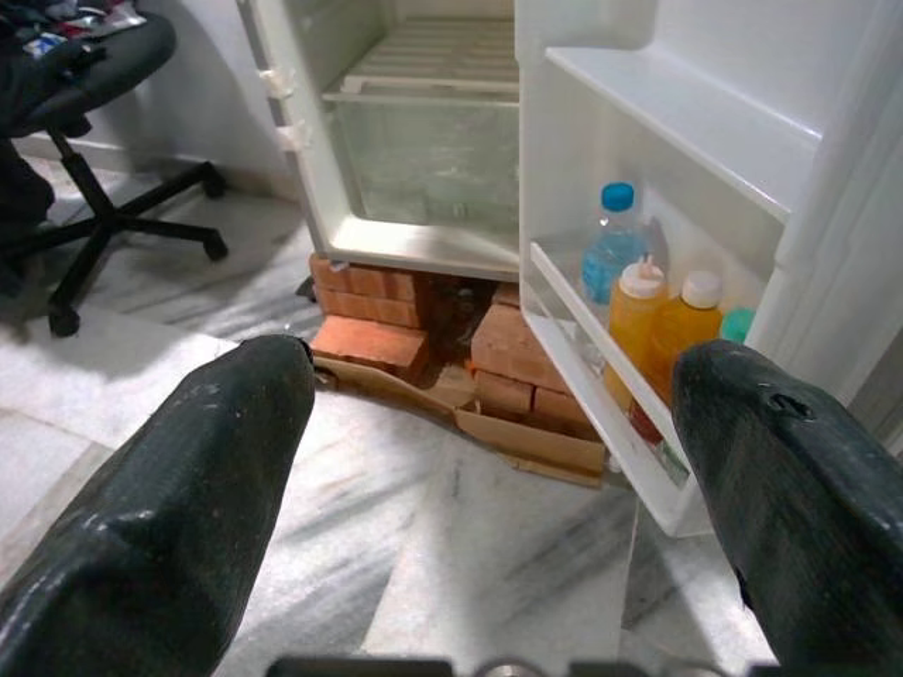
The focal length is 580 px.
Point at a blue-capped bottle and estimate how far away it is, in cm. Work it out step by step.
Position in the image: (618, 246)
Endpoints: (600, 304), (633, 189)
Size in pixels = sqrt((633 - 600)^2 + (304 - 189)^2) = 120 px
Physical size: about 11.6 cm
Distance = focal length * physical size / size in pixels = 580 * 11.6 / 120 = 56.1 cm
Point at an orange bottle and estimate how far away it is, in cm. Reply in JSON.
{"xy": [687, 320], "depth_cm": 47.9}
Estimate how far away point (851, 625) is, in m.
0.060
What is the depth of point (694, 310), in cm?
47.4
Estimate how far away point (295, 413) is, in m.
0.093
